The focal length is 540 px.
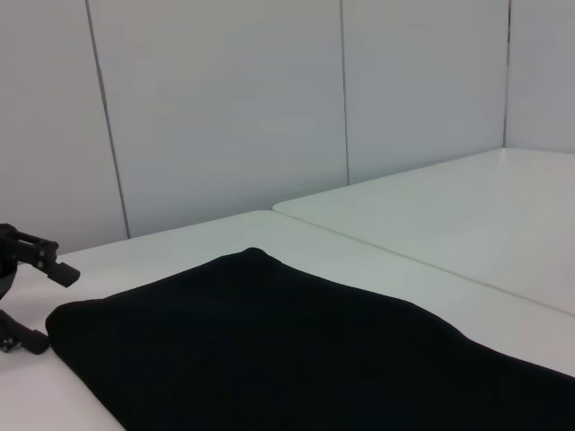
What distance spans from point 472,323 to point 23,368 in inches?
14.26

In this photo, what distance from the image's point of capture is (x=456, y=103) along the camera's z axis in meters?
1.059

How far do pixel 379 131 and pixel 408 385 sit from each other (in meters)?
0.670

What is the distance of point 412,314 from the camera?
1.548ft

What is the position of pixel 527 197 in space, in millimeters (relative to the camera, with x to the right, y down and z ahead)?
(340, -28, 794)

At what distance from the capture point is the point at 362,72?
0.931 metres

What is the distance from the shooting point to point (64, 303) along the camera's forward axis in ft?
1.684

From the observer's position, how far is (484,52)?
1.063 meters

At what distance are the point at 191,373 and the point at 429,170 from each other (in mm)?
735

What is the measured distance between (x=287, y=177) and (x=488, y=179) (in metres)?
0.339

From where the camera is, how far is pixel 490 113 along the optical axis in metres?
1.111

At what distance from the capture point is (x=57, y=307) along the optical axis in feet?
1.660

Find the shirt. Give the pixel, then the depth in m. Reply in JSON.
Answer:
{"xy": [296, 360], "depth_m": 0.411}

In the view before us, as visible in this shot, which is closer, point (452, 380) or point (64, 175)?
point (452, 380)

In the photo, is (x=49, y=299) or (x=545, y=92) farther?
(x=545, y=92)

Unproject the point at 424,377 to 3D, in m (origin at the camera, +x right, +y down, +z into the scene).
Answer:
(0.092, 0.111, 0.380)

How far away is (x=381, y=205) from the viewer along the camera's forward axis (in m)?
0.822

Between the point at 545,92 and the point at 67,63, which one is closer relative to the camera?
the point at 67,63
